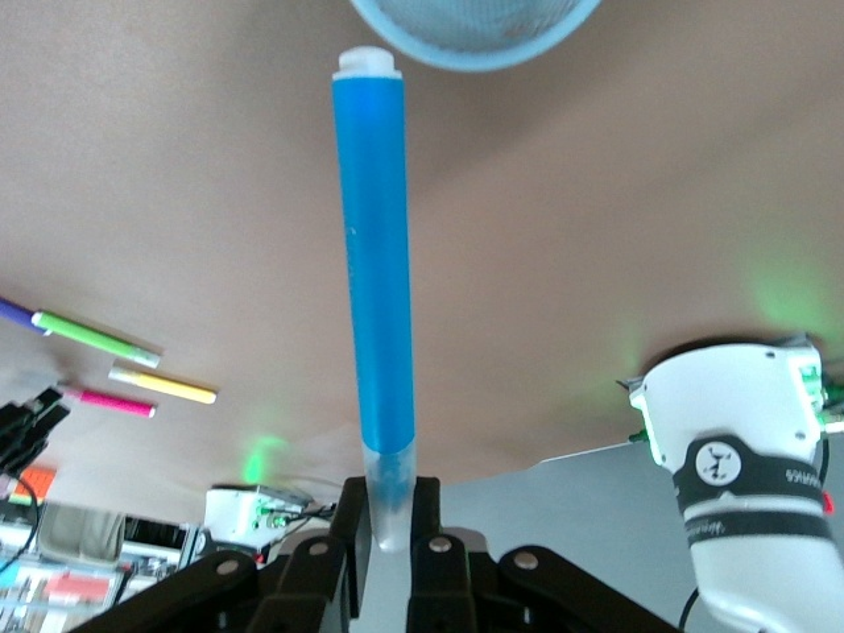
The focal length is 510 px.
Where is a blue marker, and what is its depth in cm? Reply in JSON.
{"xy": [367, 82], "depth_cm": 10.0}
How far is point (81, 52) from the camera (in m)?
0.287
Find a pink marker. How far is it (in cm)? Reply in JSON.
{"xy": [89, 396], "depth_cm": 72.3}
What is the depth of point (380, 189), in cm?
11.0
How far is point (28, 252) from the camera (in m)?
0.451
